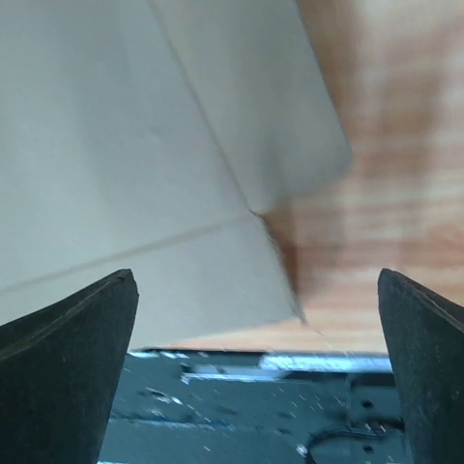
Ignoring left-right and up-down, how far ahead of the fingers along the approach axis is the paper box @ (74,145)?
0.075 meters from the fingertips.

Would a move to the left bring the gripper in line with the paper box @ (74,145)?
yes

